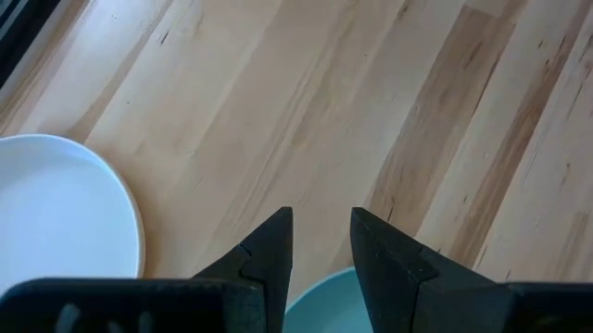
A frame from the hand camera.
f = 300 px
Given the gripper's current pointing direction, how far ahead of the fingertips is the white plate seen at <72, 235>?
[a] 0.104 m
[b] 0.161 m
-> a
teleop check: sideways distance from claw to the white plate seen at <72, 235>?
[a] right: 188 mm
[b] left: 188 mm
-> b
